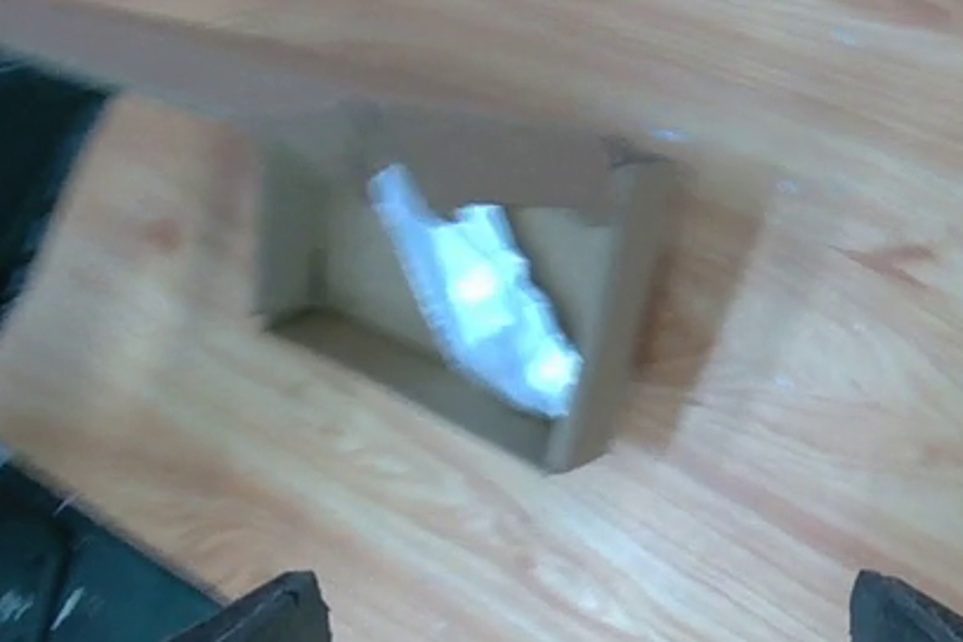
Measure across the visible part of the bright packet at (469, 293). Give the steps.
True size ≈ 3.8 cm
Opposite edges: (425, 317), (530, 262)
Apparent size = √((530 - 425)² + (317 - 262)²) = 119 px
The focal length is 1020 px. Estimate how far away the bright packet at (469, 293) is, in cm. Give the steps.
Depth = focal length · true size / apparent size = 1020 · 3.8 / 119 = 32.6 cm
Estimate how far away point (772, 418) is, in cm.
28.7
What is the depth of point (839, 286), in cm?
27.5
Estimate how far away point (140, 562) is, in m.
0.394
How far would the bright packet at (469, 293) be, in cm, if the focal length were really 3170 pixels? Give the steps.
Depth = focal length · true size / apparent size = 3170 · 3.8 / 119 = 101.2 cm
